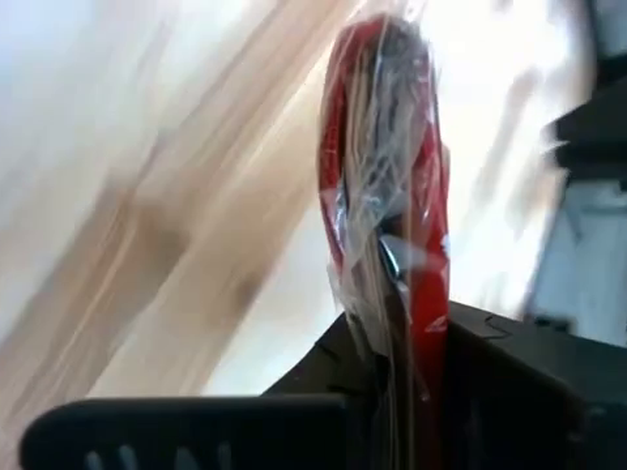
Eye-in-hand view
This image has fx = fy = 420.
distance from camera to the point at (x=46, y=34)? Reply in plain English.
The camera depth at the point at (x=46, y=34) is 13.7 cm.
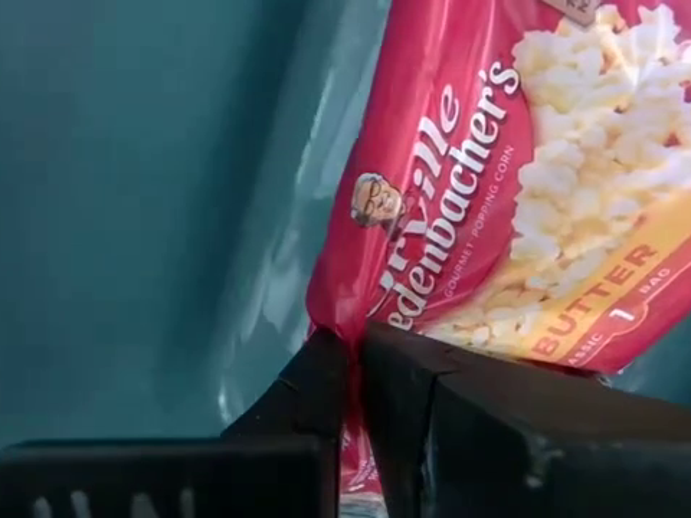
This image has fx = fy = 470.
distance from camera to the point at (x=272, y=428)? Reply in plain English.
The camera depth at the point at (x=272, y=428) is 5.9 cm.
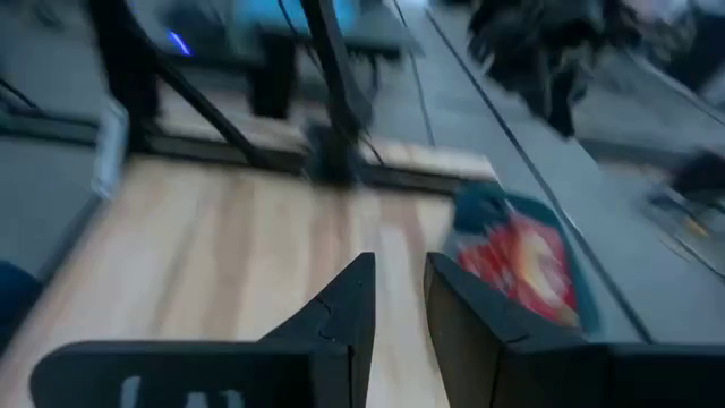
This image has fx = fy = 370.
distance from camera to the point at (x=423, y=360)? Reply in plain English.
The camera depth at the point at (x=423, y=360) is 51.4 cm.
